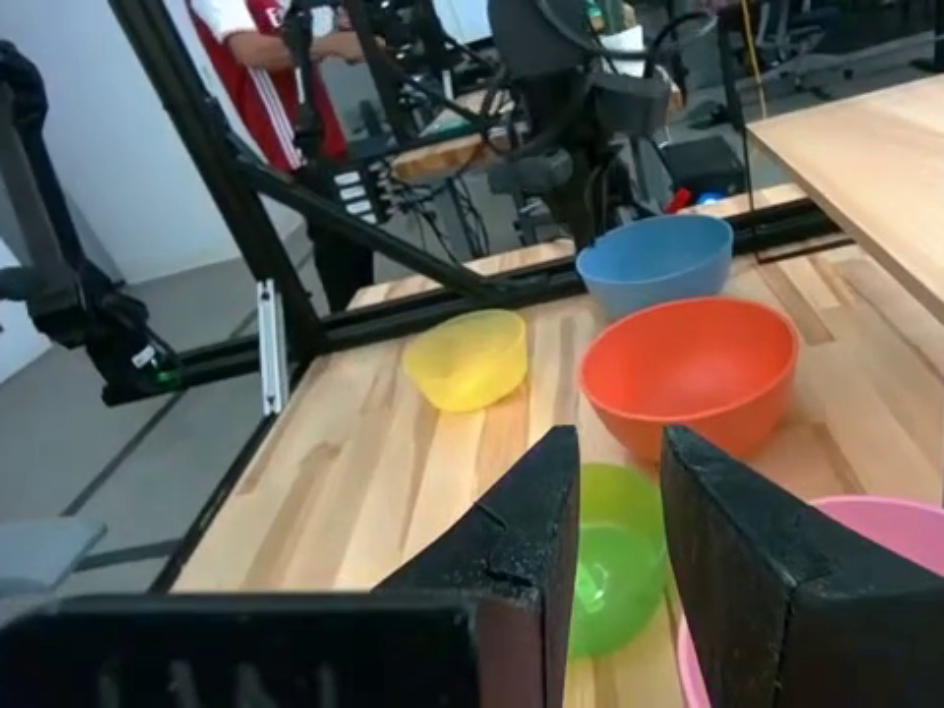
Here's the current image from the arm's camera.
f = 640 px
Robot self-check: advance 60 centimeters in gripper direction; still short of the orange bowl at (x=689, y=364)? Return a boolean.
false
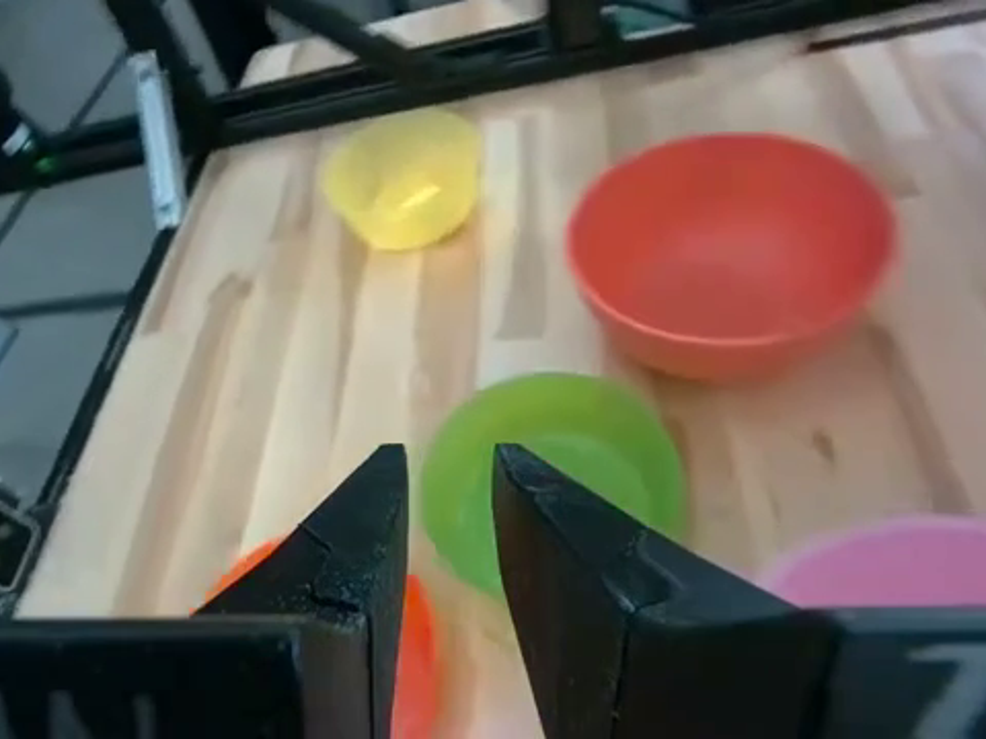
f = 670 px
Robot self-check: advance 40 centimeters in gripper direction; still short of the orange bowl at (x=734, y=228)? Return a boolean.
false
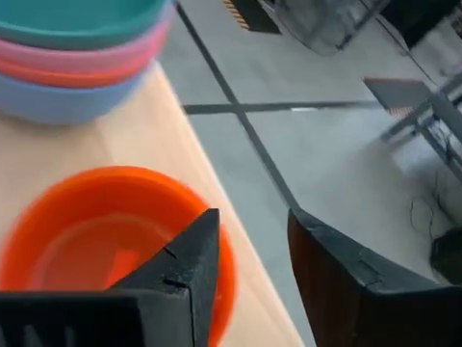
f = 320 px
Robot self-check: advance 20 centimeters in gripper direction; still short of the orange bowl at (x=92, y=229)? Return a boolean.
false
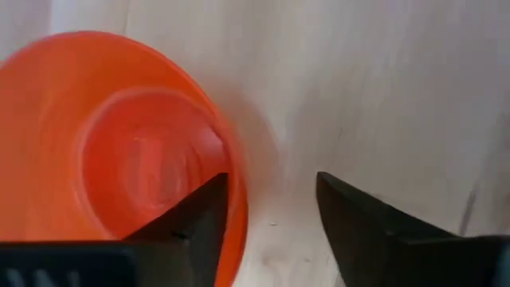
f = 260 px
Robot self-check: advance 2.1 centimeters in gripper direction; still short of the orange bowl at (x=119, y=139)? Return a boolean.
true
